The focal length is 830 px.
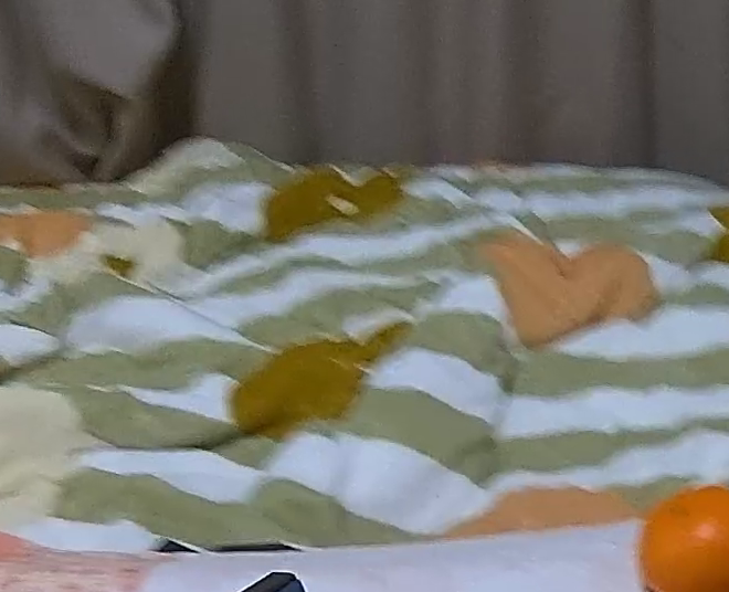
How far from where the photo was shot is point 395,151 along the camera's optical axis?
1.51 meters

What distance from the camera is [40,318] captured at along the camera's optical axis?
0.98 meters

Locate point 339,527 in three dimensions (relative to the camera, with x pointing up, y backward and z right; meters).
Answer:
(-0.184, -0.649, -0.023)

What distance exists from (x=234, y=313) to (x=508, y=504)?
1.515 feet

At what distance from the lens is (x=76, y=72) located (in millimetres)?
1275

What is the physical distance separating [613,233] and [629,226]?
3.5cm

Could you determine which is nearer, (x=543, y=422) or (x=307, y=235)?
(x=543, y=422)

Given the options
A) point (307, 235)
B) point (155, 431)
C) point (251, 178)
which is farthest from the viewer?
point (251, 178)

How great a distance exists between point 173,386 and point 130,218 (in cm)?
42.3

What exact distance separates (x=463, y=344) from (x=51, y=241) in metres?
0.62

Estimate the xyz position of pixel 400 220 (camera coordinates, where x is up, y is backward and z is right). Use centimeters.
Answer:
(10.8, -118.5, 5.0)

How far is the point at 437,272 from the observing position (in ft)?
3.37

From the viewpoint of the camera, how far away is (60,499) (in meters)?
0.74

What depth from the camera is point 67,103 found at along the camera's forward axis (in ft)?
4.42

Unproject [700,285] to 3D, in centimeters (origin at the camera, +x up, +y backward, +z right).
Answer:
(1.9, -98.1, 42.0)

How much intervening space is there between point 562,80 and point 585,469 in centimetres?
90.6

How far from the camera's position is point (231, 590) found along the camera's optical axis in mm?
405

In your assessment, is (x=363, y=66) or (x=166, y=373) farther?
(x=363, y=66)

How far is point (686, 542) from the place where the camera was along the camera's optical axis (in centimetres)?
32.1

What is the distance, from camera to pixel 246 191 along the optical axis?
1.25 metres

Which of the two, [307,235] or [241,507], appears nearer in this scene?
[241,507]

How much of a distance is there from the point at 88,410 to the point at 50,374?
11.4 cm

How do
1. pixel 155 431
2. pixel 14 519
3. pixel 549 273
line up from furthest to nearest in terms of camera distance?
pixel 549 273, pixel 155 431, pixel 14 519
